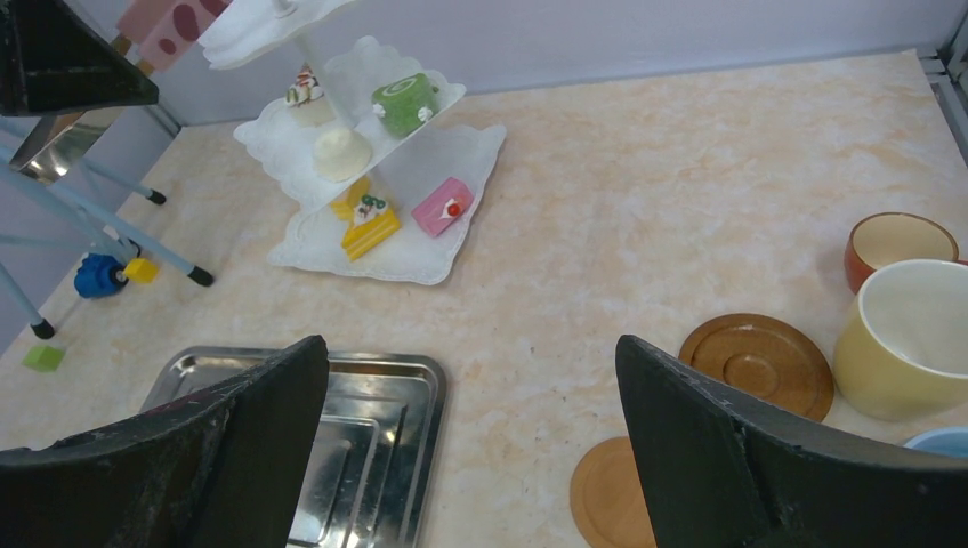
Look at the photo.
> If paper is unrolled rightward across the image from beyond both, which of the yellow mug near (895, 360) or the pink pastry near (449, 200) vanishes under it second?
the yellow mug
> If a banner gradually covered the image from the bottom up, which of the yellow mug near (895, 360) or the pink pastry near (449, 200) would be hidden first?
the yellow mug
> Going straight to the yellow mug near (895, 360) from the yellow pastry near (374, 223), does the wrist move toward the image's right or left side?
right
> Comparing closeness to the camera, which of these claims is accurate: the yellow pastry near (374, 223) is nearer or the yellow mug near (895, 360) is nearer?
the yellow mug is nearer
